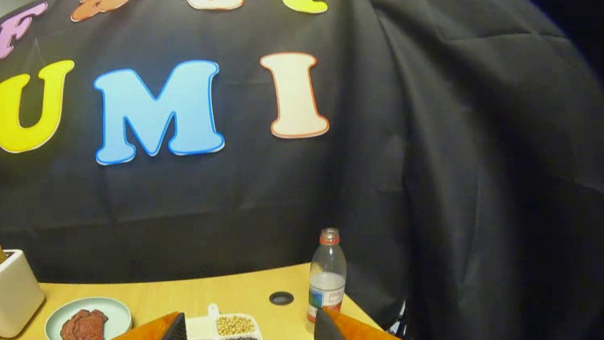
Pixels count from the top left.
Tell me the distance between the spot at column 279, row 60 and the plate at column 118, row 316. Use a full sentence.
Between the spot at column 279, row 60 and the plate at column 118, row 316, the distance is 84.5 cm.
How far off is the plate at column 118, row 316 from whoever took this picture? Use a full sentence.
From the viewpoint of this photo, the plate at column 118, row 316 is 33.0 cm away.
Is the camera more than 40 cm away from the spot at column 262, row 268? Answer yes or no.
yes
What's the distance to the spot at column 166, row 151 from the camera position? Use a full sentence.
From where the picture was taken, the spot at column 166, row 151 is about 58.6 cm away.
What's the camera depth reading for the spot at column 114, row 282? Use a full sentence.
The estimated depth of the spot at column 114, row 282 from the camera is 51.2 cm.
For this image, determine the depth of the spot at column 135, row 306. Use a full sentence.
Along the camera's viewing axis, the spot at column 135, row 306 is 39.7 cm out.
is the spot at column 279, row 60 closer than 40 cm to the camera
Answer yes or no.
no
How far off is the spot at column 210, row 221 from the spot at column 135, row 306? Use a full sentence.
The spot at column 135, row 306 and the spot at column 210, row 221 sit about 31.5 cm from each other.
